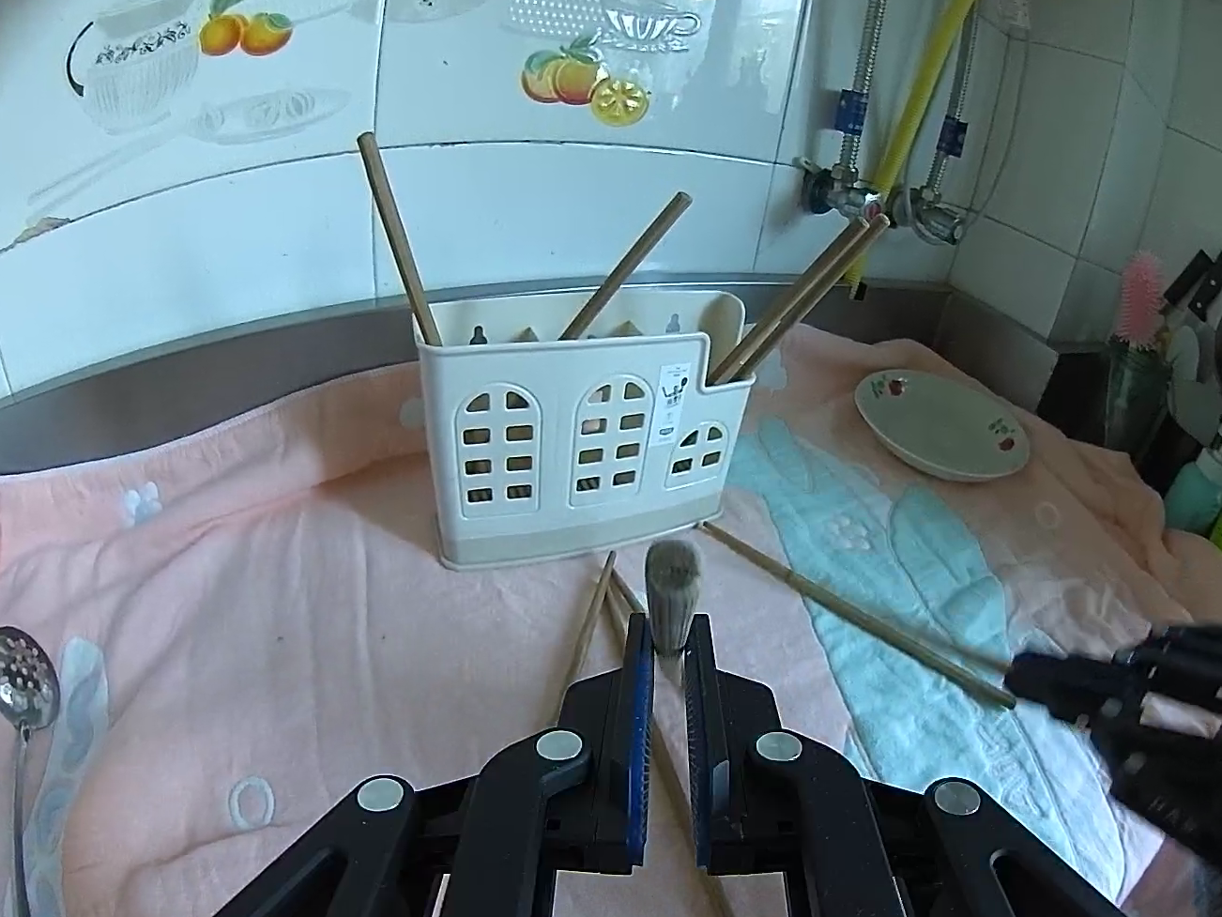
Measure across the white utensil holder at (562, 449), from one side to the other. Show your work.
Actual span ≈ 15.5 cm
Edges: (576, 291), (605, 548)
Span in the image = √((605 − 576)² + (548 − 291)²) = 259 px
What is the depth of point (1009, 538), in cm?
42.2
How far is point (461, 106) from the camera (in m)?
0.302
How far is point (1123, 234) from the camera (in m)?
0.520
